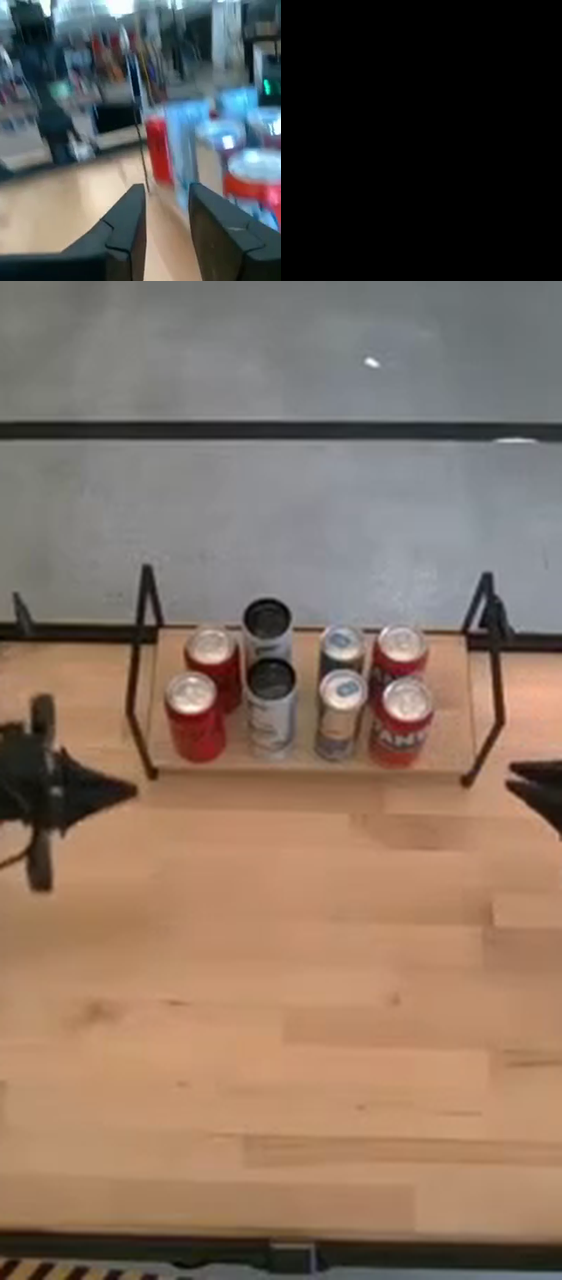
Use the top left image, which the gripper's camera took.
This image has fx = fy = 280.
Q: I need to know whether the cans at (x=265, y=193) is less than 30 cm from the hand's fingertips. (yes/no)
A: Yes.
